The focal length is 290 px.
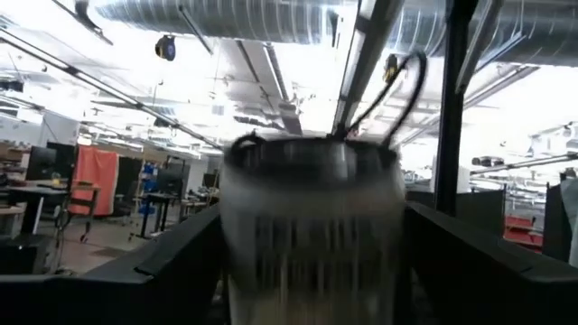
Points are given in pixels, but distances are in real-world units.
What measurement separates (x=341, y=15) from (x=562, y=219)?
224.7 cm

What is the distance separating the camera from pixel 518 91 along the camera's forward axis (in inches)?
135.98

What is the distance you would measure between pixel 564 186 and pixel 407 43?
164.5cm

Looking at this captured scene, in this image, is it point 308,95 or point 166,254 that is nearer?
point 166,254

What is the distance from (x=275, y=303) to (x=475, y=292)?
0.050 m

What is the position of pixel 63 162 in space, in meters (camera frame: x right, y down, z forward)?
(-3.149, -0.027, 4.012)

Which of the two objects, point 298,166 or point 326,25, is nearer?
point 298,166

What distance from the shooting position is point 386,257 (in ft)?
0.273

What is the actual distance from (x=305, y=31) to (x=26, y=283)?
2654 mm

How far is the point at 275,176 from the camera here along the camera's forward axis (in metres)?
0.083

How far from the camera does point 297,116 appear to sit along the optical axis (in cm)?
543.9

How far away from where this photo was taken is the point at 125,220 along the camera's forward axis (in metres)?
5.643

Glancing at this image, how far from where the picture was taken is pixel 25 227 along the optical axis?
11.274ft

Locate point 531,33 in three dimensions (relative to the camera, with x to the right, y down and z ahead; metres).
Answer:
(1.876, -1.022, 2.257)

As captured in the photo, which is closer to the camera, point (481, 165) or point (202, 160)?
point (481, 165)

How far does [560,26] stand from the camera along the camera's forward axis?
2.204 metres

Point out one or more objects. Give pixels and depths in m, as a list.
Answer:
- can (312, 236): 0.080 m

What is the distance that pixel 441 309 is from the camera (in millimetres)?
83
